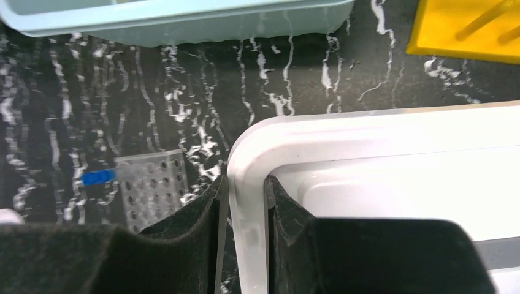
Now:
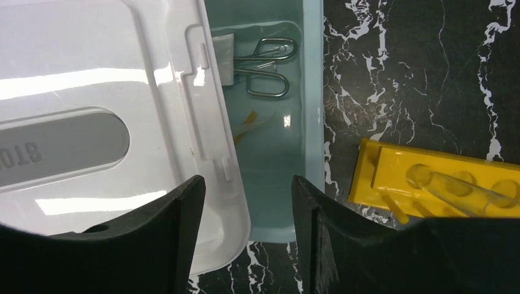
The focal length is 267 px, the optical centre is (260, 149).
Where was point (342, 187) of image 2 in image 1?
[399, 36]
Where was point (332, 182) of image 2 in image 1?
[386, 31]
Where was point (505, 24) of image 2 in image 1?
out of view
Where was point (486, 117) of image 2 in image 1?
out of view
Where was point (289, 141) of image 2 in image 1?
out of view
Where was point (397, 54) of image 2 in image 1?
out of view
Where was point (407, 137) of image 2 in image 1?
out of view
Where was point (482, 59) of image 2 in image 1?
out of view
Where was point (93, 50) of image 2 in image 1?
out of view
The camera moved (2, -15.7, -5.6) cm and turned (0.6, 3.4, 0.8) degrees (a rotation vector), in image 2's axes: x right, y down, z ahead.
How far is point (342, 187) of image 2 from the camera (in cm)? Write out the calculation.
Match in image 1: (399, 36)
Lens distortion: small
With the camera's turn undone = (399, 36) rotated by (-0.6, -3.4, -0.8) degrees = (377, 41)
Shift in y = 41 - 187 = -146 px
Pixels from centre = 41 - 149 = -108 px
Depth = (focal length * move down - pixels from centre * move ahead) / shift = (267 * (-15.7) - (-108) * (-5.6)) / (-146) = (-4191.9 - 604.8) / (-146) = -4796.7 / (-146) = 32.9 cm
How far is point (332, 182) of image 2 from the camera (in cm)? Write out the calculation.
Match in image 1: (386, 31)
Lens distortion: small
With the camera's turn undone = (386, 31) rotated by (-0.6, -3.4, -0.8) degrees = (365, 36)
Shift in y = 36 - 182 = -146 px
Pixels from centre = 36 - 149 = -113 px
Depth = (focal length * move down - pixels from centre * move ahead) / shift = (267 * (-15.7) - (-113) * (-5.6)) / (-146) = (-4191.9 - 632.8) / (-146) = -4824.7 / (-146) = 33.0 cm
